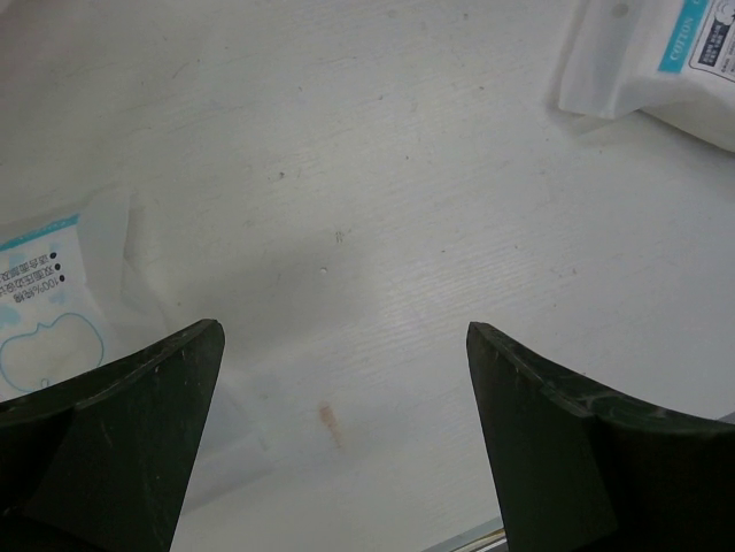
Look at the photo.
Q: Can you tell me which is farther away, pixel (187, 66) or pixel (464, 369)?
A: Pixel (464, 369)
Q: What's the range from the camera to pixel (695, 143) (centimetres)?
A: Approximately 27.3 cm
Q: From the camera, how far is pixel (479, 291) (centimetres)?
A: Approximately 26.6 cm
Q: Give me the direct distance from pixel (302, 467) to pixel (479, 291). Use centimetres.
A: Approximately 14.7 cm
